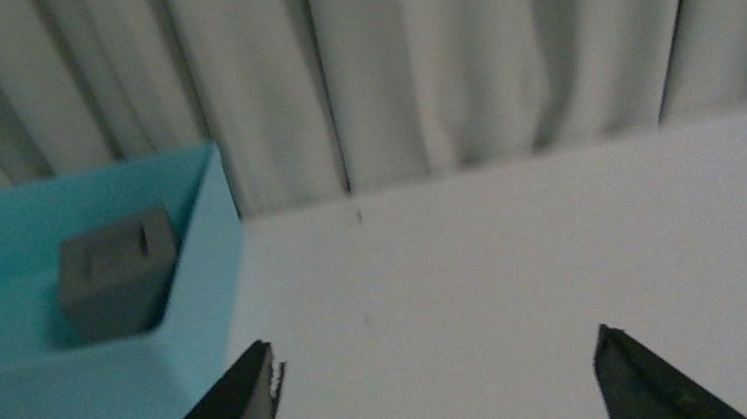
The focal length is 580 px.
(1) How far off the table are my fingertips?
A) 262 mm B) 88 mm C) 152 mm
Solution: A
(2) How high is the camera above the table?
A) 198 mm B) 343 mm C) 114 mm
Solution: B
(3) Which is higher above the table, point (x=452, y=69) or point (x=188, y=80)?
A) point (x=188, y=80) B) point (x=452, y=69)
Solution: A
